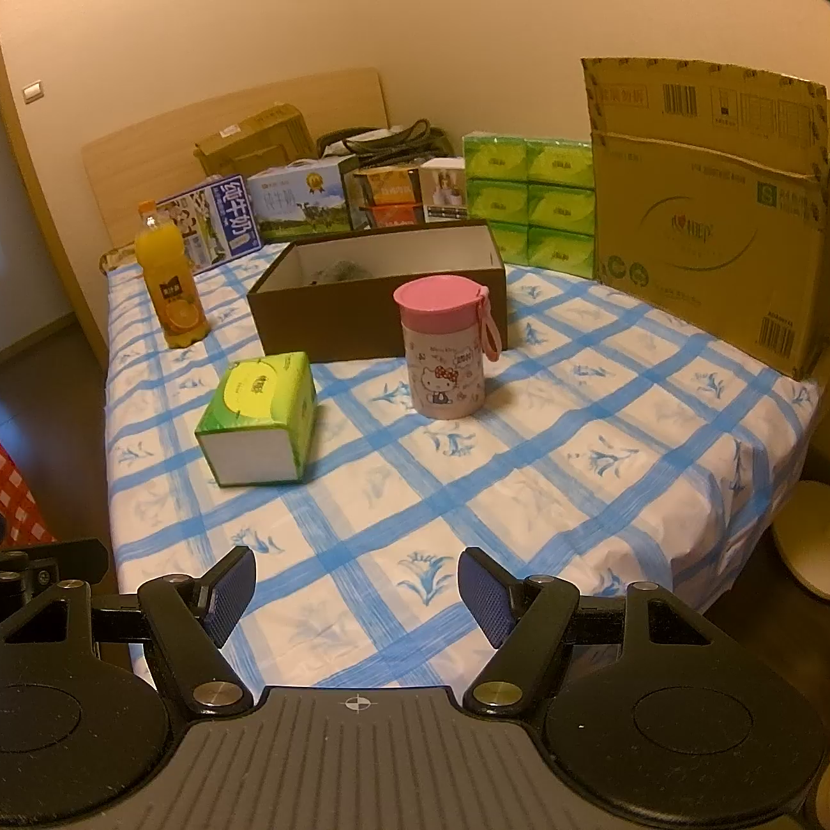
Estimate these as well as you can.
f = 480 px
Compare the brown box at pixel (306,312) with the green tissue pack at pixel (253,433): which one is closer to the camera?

the green tissue pack

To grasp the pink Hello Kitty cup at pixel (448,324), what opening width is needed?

4.0 in

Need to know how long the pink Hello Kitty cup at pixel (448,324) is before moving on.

6.3 in

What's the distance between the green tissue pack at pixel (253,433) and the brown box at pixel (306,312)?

9.2 in

